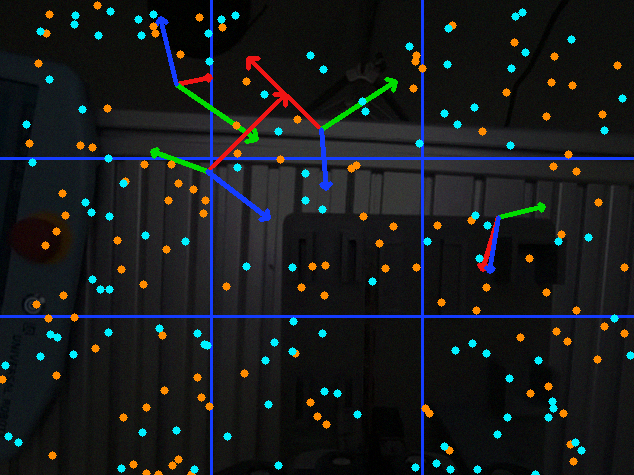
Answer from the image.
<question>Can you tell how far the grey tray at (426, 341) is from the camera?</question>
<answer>Depth: 14.9 in.</answer>
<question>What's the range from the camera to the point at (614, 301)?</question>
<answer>Roughly 15.0 in.</answer>
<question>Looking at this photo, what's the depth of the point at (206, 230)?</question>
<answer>The camera is 15.4 in from the point at (206, 230).</answer>
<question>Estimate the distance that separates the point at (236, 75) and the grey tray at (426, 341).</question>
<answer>~39.4 in</answer>
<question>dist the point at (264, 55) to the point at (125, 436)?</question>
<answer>The distance is about 40.1 in.</answer>
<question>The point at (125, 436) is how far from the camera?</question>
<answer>It's about 15.4 in away.</answer>
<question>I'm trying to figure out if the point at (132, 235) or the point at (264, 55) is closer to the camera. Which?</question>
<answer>The point at (132, 235) is closest.</answer>
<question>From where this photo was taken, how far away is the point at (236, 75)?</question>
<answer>The depth is 48.2 in.</answer>
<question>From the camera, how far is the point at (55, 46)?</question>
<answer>About 49.3 in.</answer>
